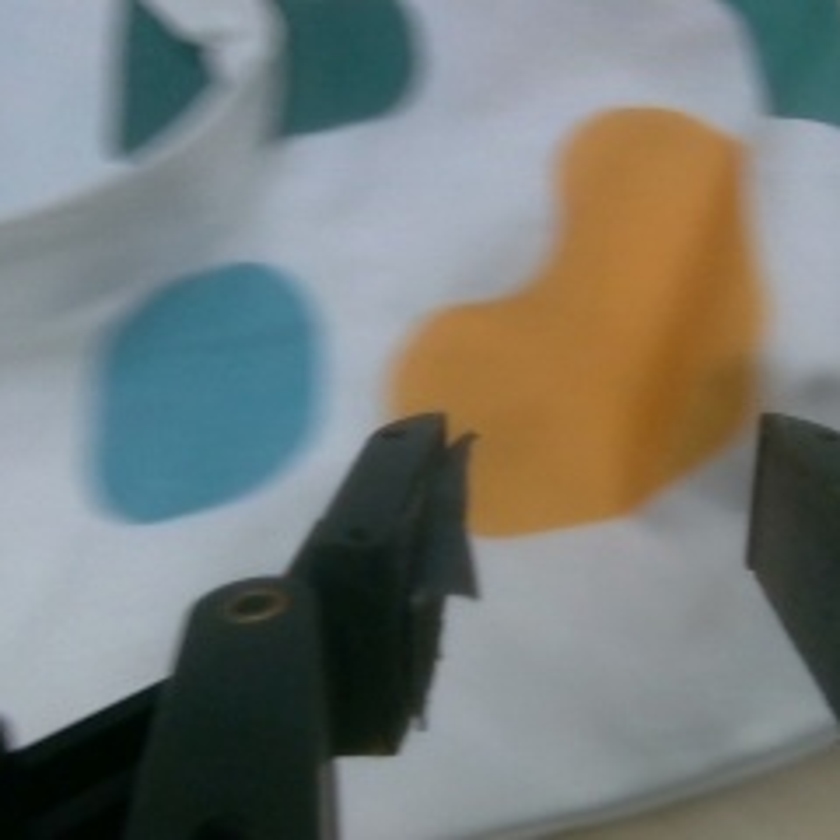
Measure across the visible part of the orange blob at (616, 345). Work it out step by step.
Actual size ≈ 6.8 cm
Edges: (532, 277), (734, 440)
Size in pixels = sqrt((734 - 532)^2 + (440 - 277)^2) = 260 px
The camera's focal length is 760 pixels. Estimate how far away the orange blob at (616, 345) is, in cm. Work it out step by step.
Distance = focal length * actual size / size in pixels = 760 * 6.8 / 260 = 19.9 cm
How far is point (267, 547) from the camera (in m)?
0.173
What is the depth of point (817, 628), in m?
0.084
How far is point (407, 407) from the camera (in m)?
0.191
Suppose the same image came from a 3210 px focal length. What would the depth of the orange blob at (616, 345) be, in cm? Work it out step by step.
Distance = focal length * actual size / size in pixels = 3210 * 6.8 / 260 = 84.0 cm
